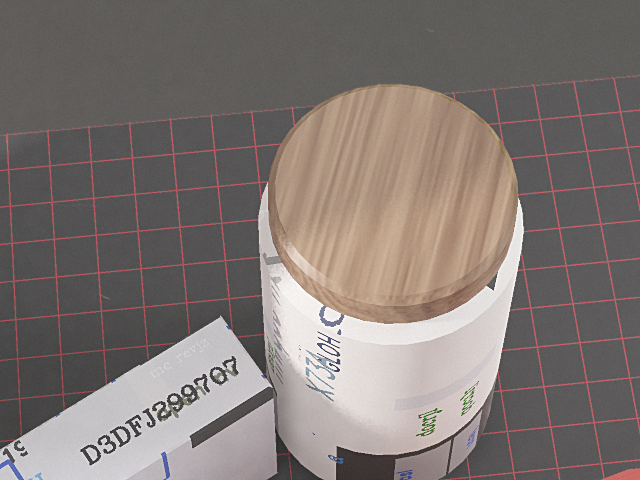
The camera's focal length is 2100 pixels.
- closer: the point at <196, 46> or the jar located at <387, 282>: The jar located at <387, 282>
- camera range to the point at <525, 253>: 69.8 cm
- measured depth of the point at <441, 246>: 54.1 cm
